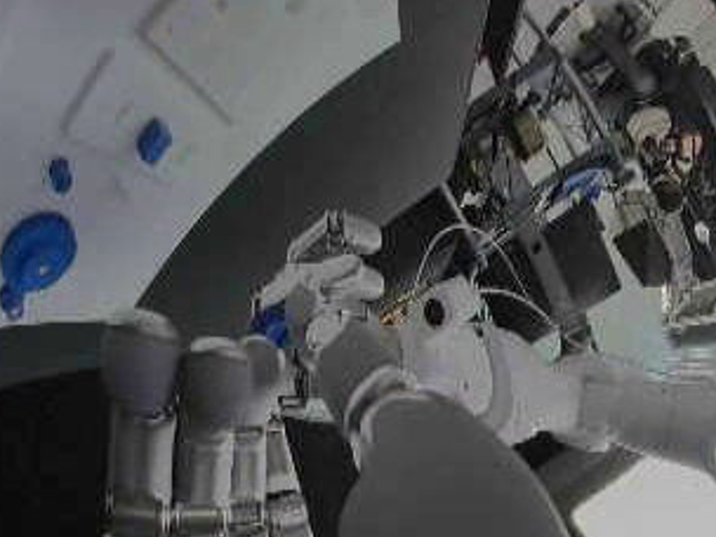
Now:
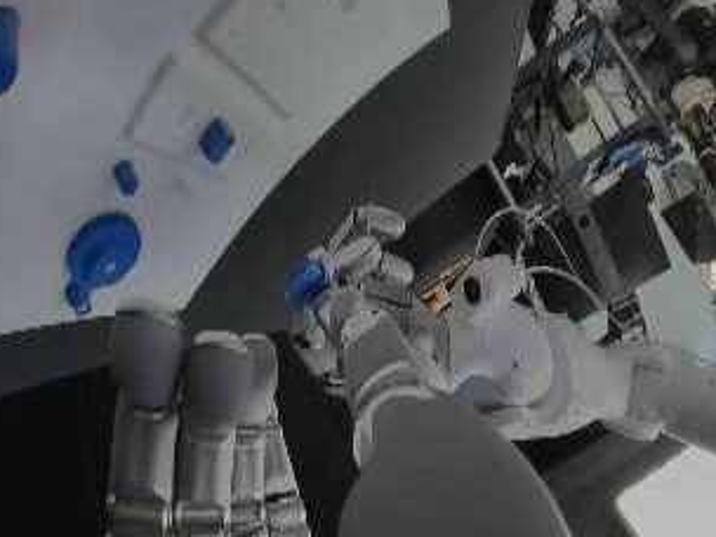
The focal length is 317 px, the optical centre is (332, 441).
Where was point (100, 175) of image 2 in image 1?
[35, 172]
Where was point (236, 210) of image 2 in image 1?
[178, 218]
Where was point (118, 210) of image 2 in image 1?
[53, 210]
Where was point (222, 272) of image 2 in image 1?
[164, 282]
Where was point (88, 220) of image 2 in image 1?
[21, 219]
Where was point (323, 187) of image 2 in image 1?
[270, 199]
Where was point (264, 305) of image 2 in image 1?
[215, 314]
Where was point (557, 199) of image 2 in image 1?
[510, 225]
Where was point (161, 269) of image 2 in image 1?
[100, 274]
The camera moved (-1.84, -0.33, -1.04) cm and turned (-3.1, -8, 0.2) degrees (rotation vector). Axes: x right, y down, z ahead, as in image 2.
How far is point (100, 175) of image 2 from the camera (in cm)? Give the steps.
In image 1: (35, 172)
Lens distortion: too large to triangulate
Depth: about 14.4 cm
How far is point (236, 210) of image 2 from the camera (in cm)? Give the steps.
In image 1: (178, 218)
Lens distortion: too large to triangulate
Depth: about 28.1 cm
